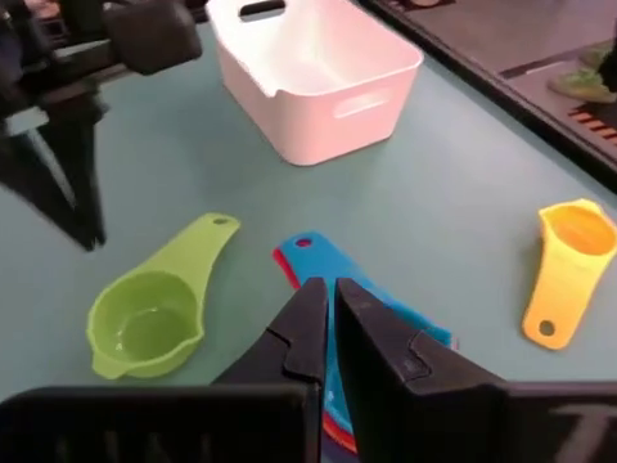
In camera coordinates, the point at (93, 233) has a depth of 22 cm.
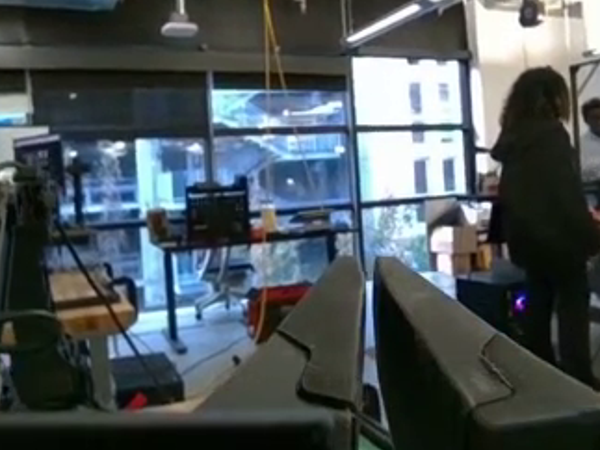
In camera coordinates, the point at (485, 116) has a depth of 530 cm.
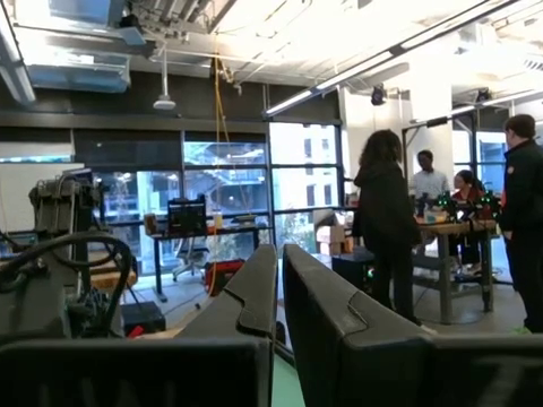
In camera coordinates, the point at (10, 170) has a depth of 417 cm.
